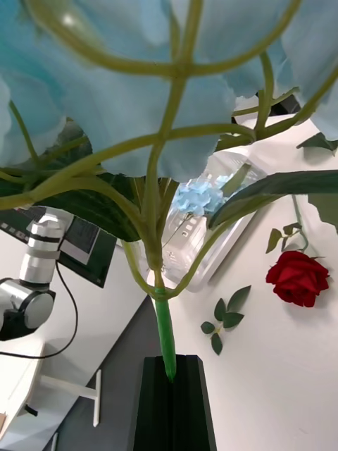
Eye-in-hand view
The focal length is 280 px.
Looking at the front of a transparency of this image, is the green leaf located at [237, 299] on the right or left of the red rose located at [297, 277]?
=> left
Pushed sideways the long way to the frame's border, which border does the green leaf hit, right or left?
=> left
